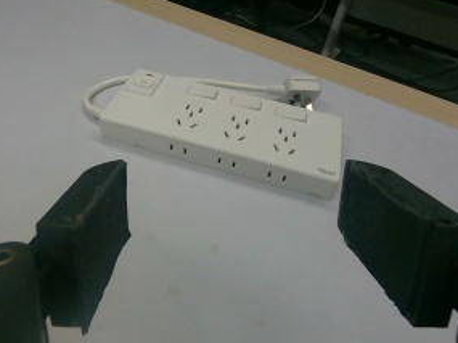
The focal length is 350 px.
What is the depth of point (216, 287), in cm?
23.5
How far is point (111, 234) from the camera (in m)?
0.09
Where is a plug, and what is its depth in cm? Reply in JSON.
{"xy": [302, 86], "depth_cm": 35.3}
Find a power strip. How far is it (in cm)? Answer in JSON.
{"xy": [265, 140], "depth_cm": 30.4}
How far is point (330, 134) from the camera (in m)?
0.32
